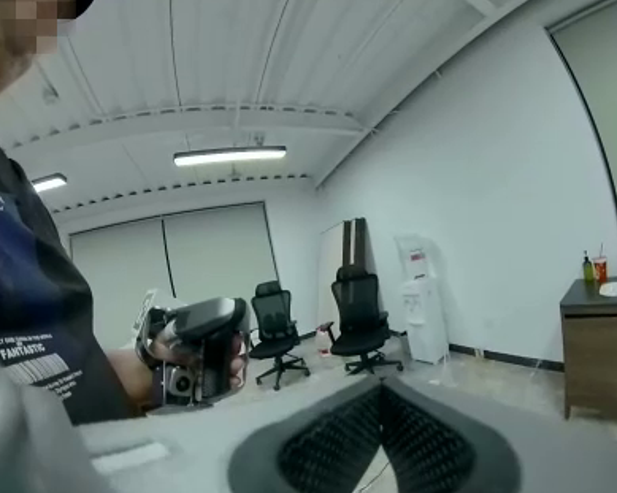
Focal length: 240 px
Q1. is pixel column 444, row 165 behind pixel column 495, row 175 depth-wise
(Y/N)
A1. Y

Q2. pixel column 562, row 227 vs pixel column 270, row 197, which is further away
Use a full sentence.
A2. Between pixel column 562, row 227 and pixel column 270, row 197, the more distant from the lens is pixel column 270, row 197.

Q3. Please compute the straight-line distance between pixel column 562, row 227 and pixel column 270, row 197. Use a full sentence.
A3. Taking depth into account, pixel column 562, row 227 and pixel column 270, row 197 are 398 cm apart.

